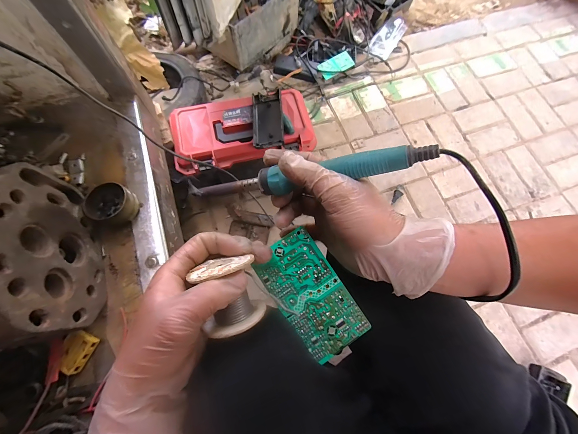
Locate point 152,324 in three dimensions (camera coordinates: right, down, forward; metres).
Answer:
(-0.093, 0.074, 0.172)

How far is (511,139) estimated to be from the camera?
2.830 ft

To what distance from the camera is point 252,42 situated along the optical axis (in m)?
0.82

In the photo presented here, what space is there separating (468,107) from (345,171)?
97.1 centimetres

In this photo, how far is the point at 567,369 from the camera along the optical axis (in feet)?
2.17

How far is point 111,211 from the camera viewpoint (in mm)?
399

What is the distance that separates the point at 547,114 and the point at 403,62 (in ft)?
1.74

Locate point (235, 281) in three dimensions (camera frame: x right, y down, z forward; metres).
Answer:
(-0.039, 0.048, 0.187)

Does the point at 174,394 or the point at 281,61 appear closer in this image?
the point at 174,394

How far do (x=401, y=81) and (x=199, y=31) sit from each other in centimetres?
73.4

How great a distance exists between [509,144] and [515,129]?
0.232 ft

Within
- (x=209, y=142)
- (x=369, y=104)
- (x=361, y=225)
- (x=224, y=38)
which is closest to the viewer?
(x=361, y=225)

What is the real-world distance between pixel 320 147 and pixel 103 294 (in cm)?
69.7

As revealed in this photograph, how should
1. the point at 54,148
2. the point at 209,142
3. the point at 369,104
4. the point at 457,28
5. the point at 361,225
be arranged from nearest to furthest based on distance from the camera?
the point at 361,225 → the point at 54,148 → the point at 209,142 → the point at 369,104 → the point at 457,28

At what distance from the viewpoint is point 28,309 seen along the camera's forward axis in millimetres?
259

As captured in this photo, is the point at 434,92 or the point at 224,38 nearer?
the point at 224,38

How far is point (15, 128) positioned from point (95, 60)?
0.19 metres

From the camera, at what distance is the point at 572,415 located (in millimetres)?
311

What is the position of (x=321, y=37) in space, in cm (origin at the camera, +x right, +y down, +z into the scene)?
(12.7, -69.5, 97.9)

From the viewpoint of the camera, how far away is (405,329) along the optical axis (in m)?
0.32

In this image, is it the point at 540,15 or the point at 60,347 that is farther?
the point at 540,15

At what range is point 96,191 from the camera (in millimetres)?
400

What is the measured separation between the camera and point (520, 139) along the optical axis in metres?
0.86
